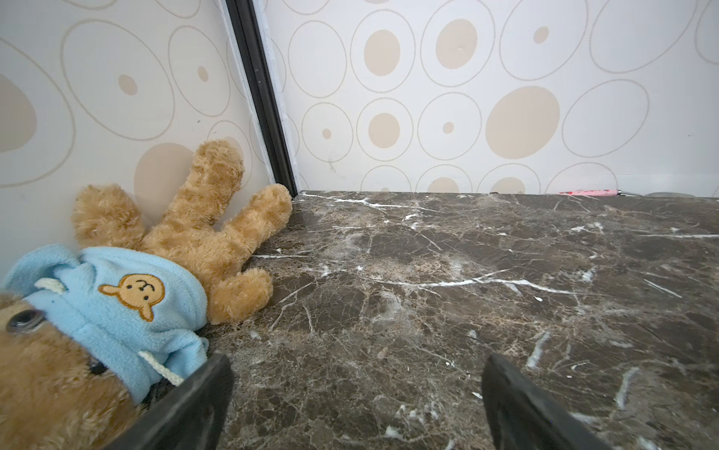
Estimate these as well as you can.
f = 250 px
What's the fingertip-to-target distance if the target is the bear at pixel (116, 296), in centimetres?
Around 19.1 cm to the bear at pixel (116, 296).
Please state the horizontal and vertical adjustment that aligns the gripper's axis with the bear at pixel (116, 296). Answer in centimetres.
Move the gripper 17.1 cm to the left and 3.6 cm down.
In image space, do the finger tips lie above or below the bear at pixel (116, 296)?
The finger tips appear below the bear at pixel (116, 296) in the image.
